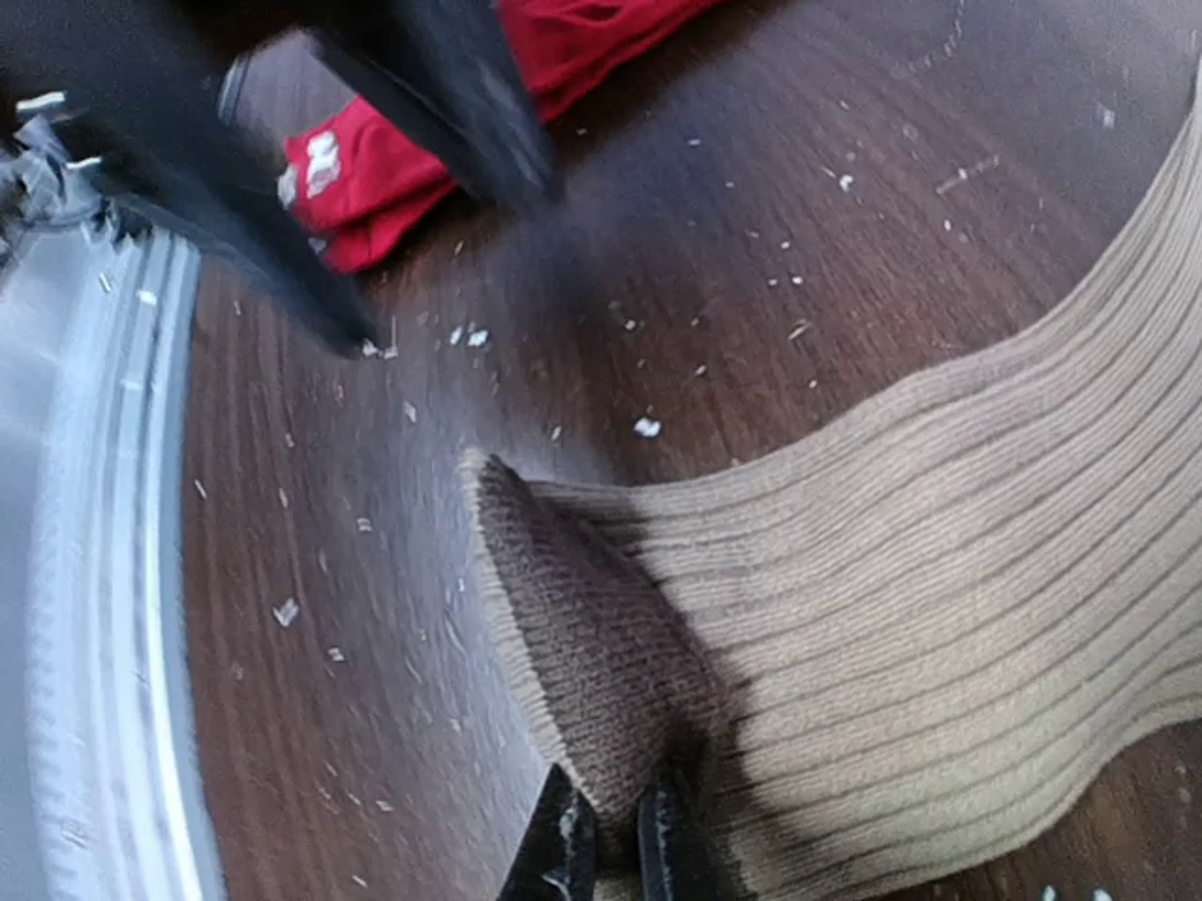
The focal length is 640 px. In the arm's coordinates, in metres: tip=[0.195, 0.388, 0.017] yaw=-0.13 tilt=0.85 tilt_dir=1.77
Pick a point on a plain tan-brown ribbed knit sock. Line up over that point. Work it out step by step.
Plain tan-brown ribbed knit sock: pixel (941, 599)
Going straight down, the gripper lands at: (638, 781)
Offset right in the image ≈ 0.053 m
Offset up in the image ≈ 0.027 m
Image right, in the arm's axes = (cos(yaw), sin(yaw)) = (cos(-0.13), sin(-0.13)) = (0.992, -0.130)
Image up, in the arm's axes = (-sin(yaw), cos(yaw)) = (0.130, 0.992)
Move = offset right * image right + offset up * image up = 0.053 * (0.992, -0.130) + 0.027 * (0.130, 0.992) = (0.056, 0.020) m
Goal = tip + move = (0.195, 0.388) + (0.056, 0.020) = (0.251, 0.408) m
Length of the move = sqrt(0.056^2 + 0.020^2) = 0.059 m
Lined up before moving (within 0.02 m)? 0.059 >= 0.02, so no
